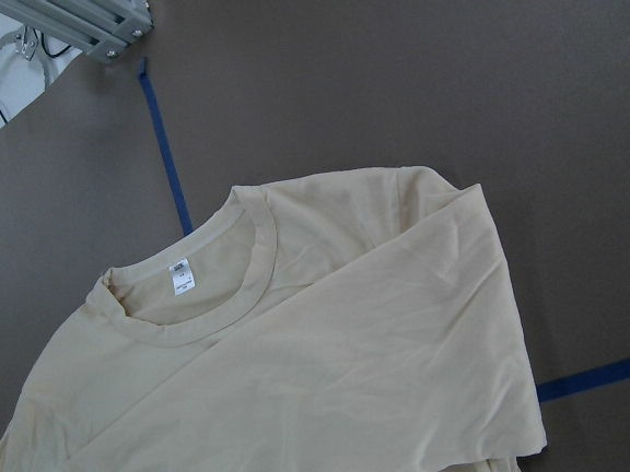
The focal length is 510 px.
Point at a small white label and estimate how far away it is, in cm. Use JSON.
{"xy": [183, 281], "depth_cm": 40.7}
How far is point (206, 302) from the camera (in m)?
0.40
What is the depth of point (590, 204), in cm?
28.2
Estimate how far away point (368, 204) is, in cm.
33.3
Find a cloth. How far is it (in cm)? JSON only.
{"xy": [341, 352], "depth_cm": 32.9}
